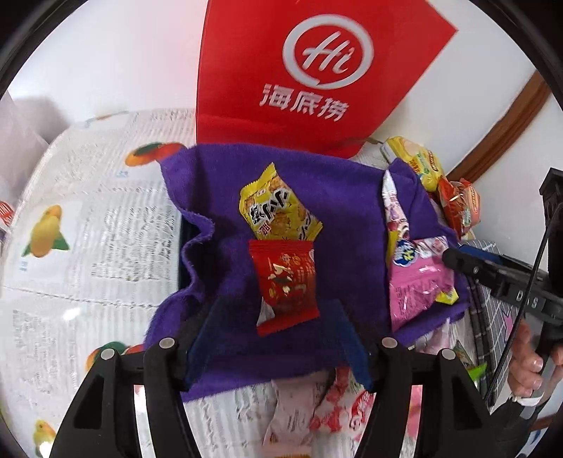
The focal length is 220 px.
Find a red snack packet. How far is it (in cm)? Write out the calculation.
Location: (284, 264)
Edge pixels: (260, 287), (315, 282)
Size in pixels = sqrt((315 - 260)^2 + (287 - 282)^2) = 55 px
Real size ≈ 4.2 cm
Distance = focal length * real size / size in pixels = 220 * 4.2 / 55 = 16.8 cm
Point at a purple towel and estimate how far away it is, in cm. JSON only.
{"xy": [206, 178], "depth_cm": 19.6}
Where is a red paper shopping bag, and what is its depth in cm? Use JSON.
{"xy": [305, 75], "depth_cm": 15.9}
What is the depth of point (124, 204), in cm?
17.8
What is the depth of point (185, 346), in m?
0.071
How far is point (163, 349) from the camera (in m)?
0.066
